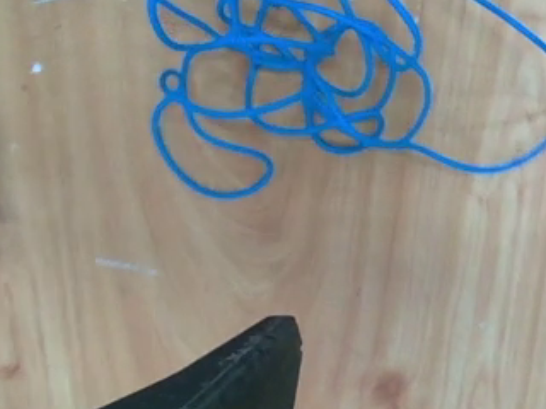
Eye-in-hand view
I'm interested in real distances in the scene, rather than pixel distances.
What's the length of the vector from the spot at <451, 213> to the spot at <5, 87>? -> 14.9 centimetres.
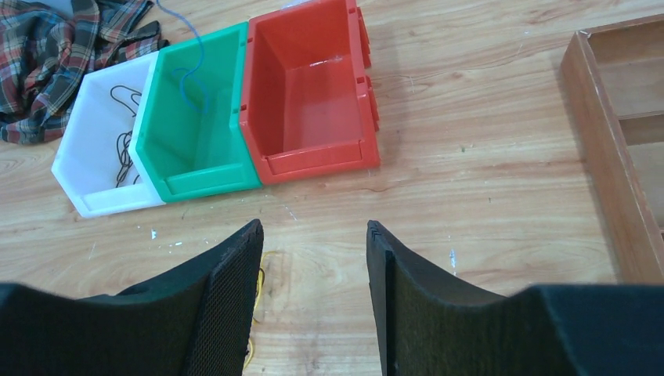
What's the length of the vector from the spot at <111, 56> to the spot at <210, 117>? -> 26.2 centimetres.
